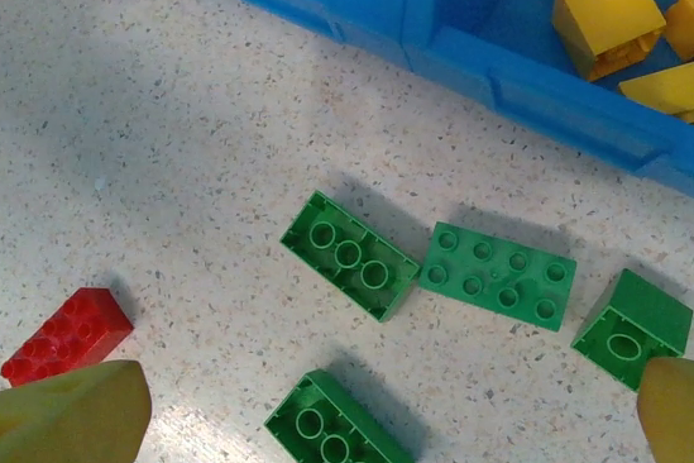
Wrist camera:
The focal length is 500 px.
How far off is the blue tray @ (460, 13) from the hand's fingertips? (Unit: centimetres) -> It's 17.4 cm.
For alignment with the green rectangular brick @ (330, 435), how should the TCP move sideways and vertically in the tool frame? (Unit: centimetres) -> Approximately 2.6 cm to the left and 11.7 cm down.
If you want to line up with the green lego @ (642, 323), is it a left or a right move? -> Confirmed: right.
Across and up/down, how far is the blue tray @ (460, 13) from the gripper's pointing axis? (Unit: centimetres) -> In the end effector's frame, pointing the fingers straight at the blue tray @ (460, 13) calls for a shift of 3.1 cm to the right and 5.0 cm up.
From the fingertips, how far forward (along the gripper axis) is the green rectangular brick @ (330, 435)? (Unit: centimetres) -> That'd be 8.1 cm.
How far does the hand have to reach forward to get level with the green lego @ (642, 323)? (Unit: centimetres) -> 8.2 cm along the approach axis.
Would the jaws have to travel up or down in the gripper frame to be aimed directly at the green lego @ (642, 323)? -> In the tool frame, the vertical direction toward the green lego @ (642, 323) is down.
